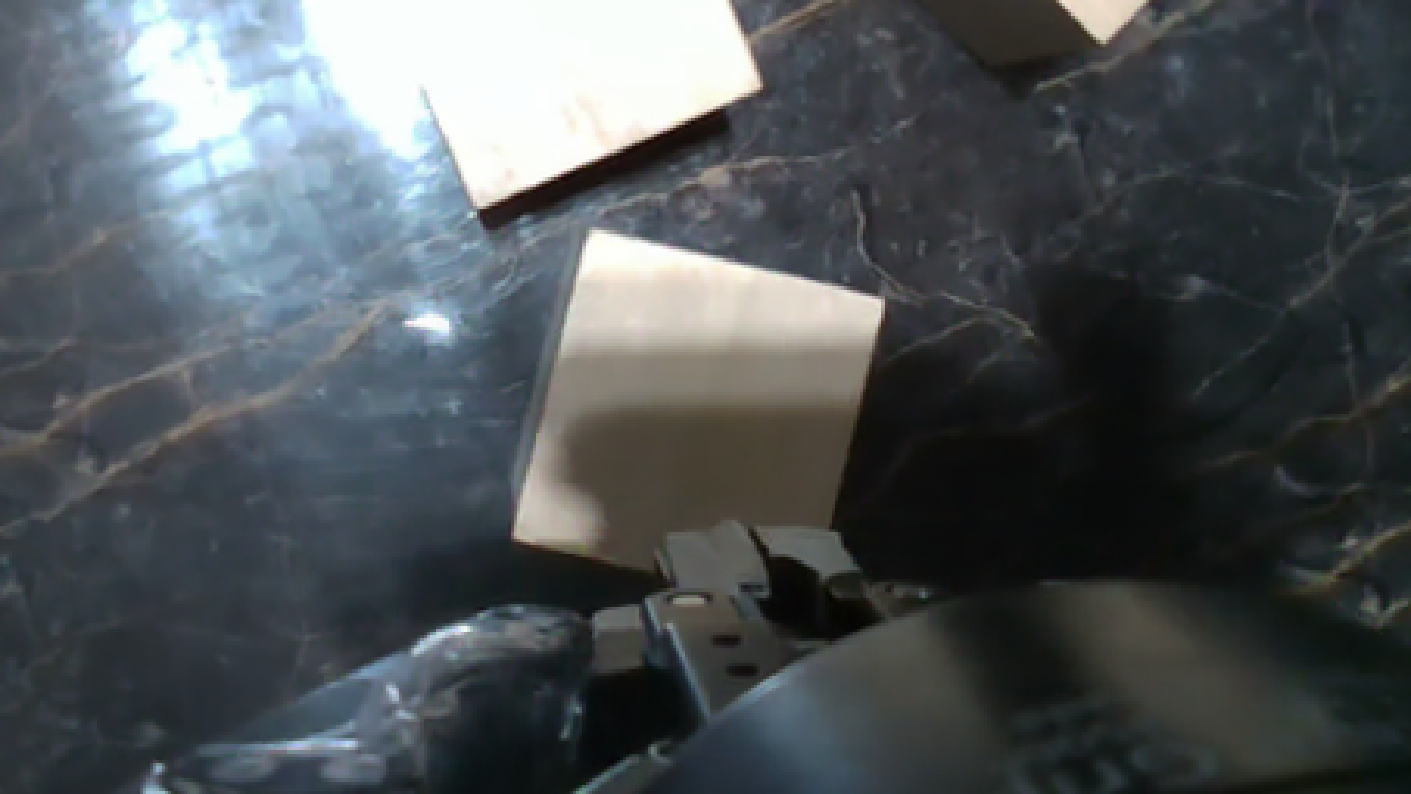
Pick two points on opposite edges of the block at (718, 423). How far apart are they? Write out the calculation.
Physical span ~ 5.7 cm
Edge pixels: (547, 381), (846, 456)
Apparent span = sqrt((846 - 547)**2 + (456 - 381)**2) = 308 px
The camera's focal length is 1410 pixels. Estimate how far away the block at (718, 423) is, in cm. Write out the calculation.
Distance = focal length * physical span / apparent span = 1410 * 5.7 / 308 = 26.1 cm
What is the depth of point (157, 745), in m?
0.320
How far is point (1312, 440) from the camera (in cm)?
32.7
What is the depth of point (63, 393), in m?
0.316
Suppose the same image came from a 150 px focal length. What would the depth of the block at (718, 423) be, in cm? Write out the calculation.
Distance = focal length * physical span / apparent span = 150 * 5.7 / 308 = 2.8 cm
